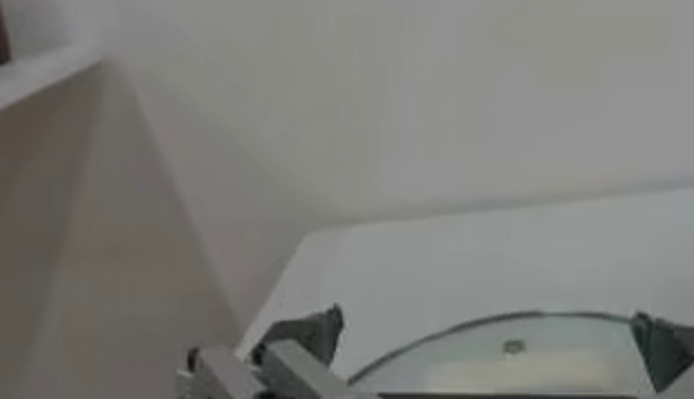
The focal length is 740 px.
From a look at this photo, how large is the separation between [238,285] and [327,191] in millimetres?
149

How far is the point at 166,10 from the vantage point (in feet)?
2.232

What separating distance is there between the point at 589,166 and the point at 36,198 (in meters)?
0.551

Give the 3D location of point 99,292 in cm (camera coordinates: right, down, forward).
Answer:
(-25.5, 9.6, 83.2)

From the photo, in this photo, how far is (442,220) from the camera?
0.673 meters

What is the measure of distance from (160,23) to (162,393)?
413mm

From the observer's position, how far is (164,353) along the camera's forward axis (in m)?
0.844

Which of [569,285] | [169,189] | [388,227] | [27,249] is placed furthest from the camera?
[27,249]

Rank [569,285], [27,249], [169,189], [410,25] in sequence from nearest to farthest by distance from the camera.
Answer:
[569,285] < [410,25] < [169,189] < [27,249]

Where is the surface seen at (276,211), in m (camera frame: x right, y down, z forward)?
(-0.065, 0.011, 0.738)

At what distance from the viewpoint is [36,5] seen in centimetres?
71.1

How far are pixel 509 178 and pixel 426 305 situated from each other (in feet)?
0.571

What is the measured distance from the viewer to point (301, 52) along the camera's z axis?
665 millimetres

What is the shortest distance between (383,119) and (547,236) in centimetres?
18.3

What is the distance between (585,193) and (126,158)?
0.441 m

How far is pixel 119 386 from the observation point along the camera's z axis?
878mm

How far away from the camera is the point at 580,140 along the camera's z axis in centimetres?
62.9

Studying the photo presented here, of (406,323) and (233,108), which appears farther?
(233,108)

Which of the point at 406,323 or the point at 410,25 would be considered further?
the point at 410,25

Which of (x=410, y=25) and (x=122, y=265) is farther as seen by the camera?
(x=122, y=265)

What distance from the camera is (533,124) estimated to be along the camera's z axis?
635 mm

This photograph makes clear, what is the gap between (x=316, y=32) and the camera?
65.3cm

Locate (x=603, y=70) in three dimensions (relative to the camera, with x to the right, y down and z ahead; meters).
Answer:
(0.218, -0.109, 0.600)
